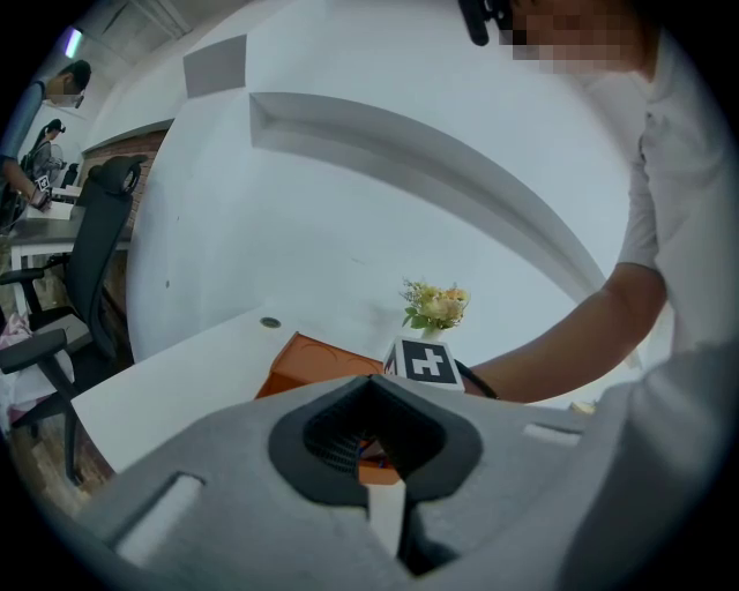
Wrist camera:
Which object, the spot at pixel x=483, y=161 or the spot at pixel x=475, y=247, has more distance to the camera?

spot at pixel x=475, y=247

What's the depth to the spot at pixel x=500, y=303, in cm? Just the number.

62.5

What's the camera depth reading for the spot at pixel x=490, y=194, in cm? Just the number.

54.5

Estimate the camera's range to the spot at pixel x=326, y=219. Answer in cm. Just the number.

56.1

How much distance separates the camera from the spot at pixel x=366, y=260, in cm? Just the number.

58.6

